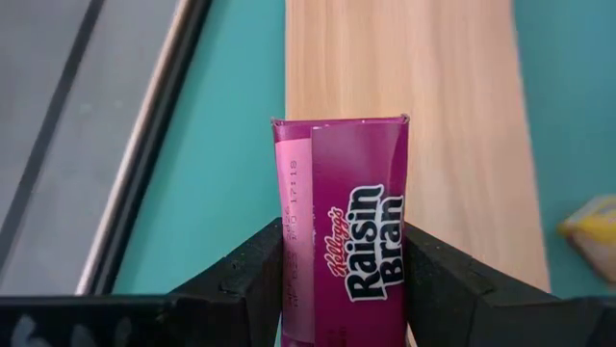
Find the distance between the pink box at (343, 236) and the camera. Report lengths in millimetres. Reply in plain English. Along the camera's viewing axis, the pink box at (343, 236) is 80 mm out.
